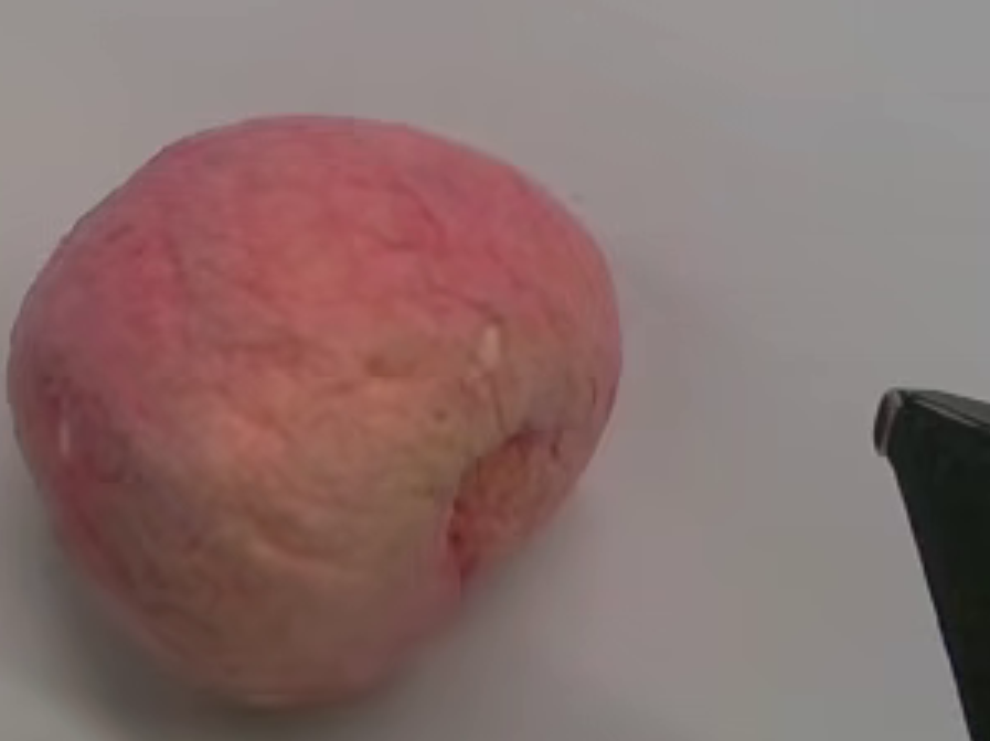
Q1. Is the peach more than 7cm wide, edge to edge? Return a boolean.
A1. False

Q2. Tell me the distance from the camera to the peach. No need to be exact.
A2. Approx. 12cm

